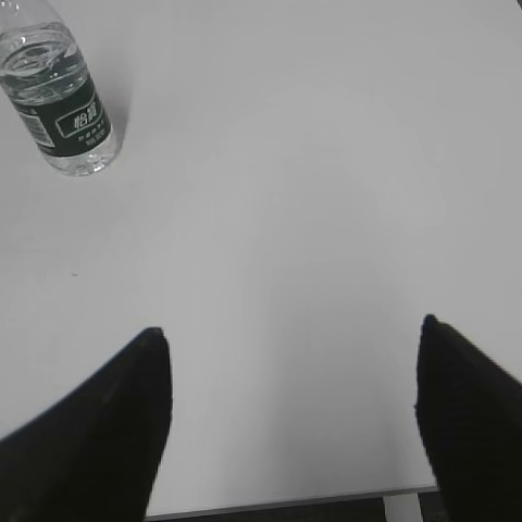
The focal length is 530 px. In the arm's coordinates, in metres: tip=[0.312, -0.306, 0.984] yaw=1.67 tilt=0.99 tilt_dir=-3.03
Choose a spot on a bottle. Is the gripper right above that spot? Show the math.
Bottle: pixel (37, 62)
Spot straight below the gripper: (299, 491)
Offset right in the picture ≈ -0.170 m
Offset up in the picture ≈ 0.256 m
Picture right, in the arm's axes = (cos(yaw), sin(yaw)) = (cos(1.67), sin(1.67)) = (-0.099, 0.995)
Picture up, in the arm's axes = (-sin(yaw), cos(yaw)) = (-0.995, -0.099)
Move = offset right × picture right + offset up × picture up = -0.170 × (-0.099, 0.995) + 0.256 × (-0.995, -0.099) = (-0.238, -0.194) m
Goal = tip + move = (0.312, -0.306) + (-0.238, -0.194) = (0.074, -0.500) m
Distance to move = √((-0.238)² + (-0.194)²) = 0.307 m
Lined up (within 0.02 m)? 0.307 ≥ 0.02, so no
